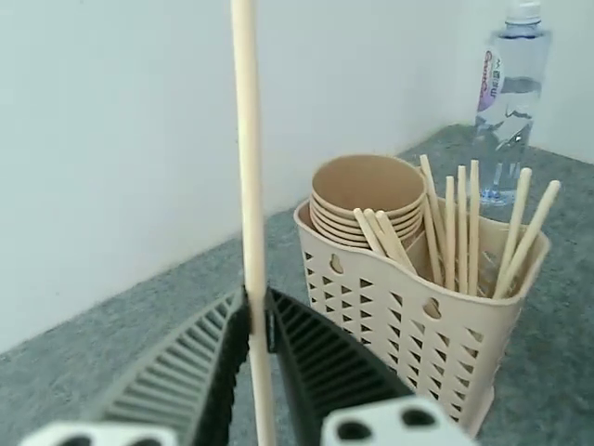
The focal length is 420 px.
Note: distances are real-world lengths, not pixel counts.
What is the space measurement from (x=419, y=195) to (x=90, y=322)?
357 millimetres

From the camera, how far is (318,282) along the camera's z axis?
0.30m

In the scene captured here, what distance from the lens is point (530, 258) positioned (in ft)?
0.82

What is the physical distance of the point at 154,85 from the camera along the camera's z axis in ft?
1.32

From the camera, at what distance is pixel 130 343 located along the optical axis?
0.41 meters

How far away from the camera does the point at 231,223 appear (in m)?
0.52

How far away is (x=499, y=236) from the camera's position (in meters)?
0.27

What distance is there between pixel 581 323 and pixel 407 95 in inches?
15.80

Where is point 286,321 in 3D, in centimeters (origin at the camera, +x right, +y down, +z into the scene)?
(-0.2, 2.5, 11.0)

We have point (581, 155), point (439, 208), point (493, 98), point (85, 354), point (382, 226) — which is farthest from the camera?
point (581, 155)

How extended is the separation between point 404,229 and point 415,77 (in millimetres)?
449

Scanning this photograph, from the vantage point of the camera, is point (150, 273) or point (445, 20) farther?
point (445, 20)

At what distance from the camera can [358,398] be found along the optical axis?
8.3cm

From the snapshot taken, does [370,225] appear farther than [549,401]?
No

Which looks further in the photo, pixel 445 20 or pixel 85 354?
pixel 445 20

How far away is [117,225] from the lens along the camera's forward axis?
434 millimetres

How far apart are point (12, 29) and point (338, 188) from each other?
0.907ft

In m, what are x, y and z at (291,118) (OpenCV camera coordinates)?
(-0.004, -0.132, 0.521)

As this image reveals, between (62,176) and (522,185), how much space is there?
37.2 centimetres

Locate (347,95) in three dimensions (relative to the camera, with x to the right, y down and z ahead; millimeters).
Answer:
(70, -174, 564)

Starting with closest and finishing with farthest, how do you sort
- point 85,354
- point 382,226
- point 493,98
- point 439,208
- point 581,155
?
point 382,226
point 439,208
point 85,354
point 493,98
point 581,155

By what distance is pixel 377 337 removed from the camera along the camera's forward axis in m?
0.29

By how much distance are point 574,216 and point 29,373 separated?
60.6cm
